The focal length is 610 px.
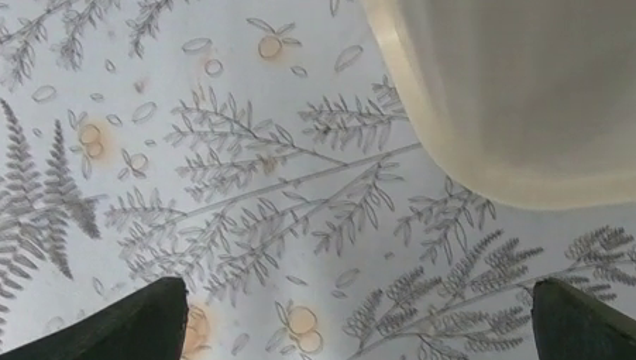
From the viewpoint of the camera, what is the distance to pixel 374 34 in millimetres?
212

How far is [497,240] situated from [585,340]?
0.084 metres

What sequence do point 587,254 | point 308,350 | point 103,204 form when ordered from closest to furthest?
1. point 587,254
2. point 308,350
3. point 103,204

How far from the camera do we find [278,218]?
21.5cm

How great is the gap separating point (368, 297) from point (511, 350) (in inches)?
1.94

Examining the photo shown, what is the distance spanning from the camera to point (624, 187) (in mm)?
184

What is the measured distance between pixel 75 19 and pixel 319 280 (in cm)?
14.1

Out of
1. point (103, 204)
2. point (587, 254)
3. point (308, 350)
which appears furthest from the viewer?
point (103, 204)

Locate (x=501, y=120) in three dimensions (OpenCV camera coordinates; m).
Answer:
(0.059, -0.019, 0.195)

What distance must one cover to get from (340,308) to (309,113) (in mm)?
68

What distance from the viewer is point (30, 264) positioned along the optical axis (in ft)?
0.795

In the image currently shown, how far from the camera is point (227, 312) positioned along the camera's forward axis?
21.7cm

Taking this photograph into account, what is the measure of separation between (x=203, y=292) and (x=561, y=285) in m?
0.131

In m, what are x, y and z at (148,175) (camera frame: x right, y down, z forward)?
(-0.062, -0.001, 0.232)

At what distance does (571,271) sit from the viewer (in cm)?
18.5

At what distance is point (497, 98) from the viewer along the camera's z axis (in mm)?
192

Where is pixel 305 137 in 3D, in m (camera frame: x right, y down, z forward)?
(-0.004, -0.015, 0.216)

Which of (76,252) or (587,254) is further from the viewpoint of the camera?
(76,252)

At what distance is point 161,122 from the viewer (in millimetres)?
233

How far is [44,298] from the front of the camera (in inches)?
9.40

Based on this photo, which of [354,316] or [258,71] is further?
[258,71]

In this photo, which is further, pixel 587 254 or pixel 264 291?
pixel 264 291

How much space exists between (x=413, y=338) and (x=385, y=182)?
0.053 m
